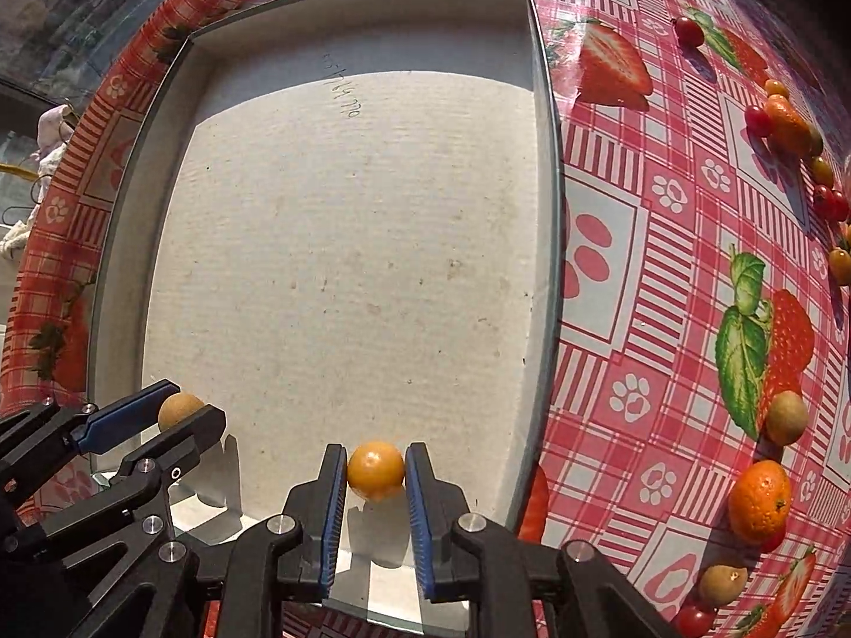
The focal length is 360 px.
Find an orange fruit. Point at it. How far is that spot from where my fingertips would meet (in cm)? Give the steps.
Where the fingertips would meet: at (376, 464), depth ~ 12.9 cm
Orange fruit: at (377, 472), depth ~ 11.7 cm
Forward = object depth - fingertip depth = 11.7 - 12.9 = -1.2 cm
Right of the fingertips ~ 0.0 cm
Down from the fingertips ~ -0.1 cm
Total distance = sqrt(forward**2 + right**2 + down**2) = sqrt((-1.2)**2 + 0.0**2 + (-0.1)**2) = 1.2 cm
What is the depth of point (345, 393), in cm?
14.4
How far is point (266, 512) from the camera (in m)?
0.157
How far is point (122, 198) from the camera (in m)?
0.149
